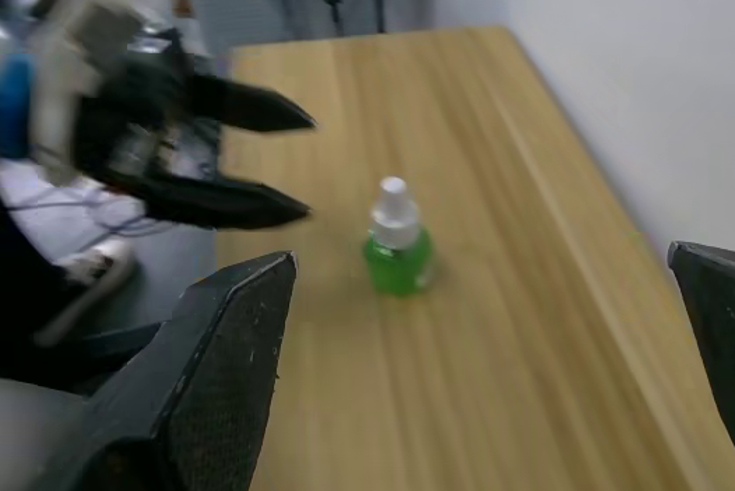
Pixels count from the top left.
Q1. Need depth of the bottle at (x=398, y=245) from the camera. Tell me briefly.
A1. The estimated depth of the bottle at (x=398, y=245) from the camera is 32.4 cm.

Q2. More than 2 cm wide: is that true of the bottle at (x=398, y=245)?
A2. yes

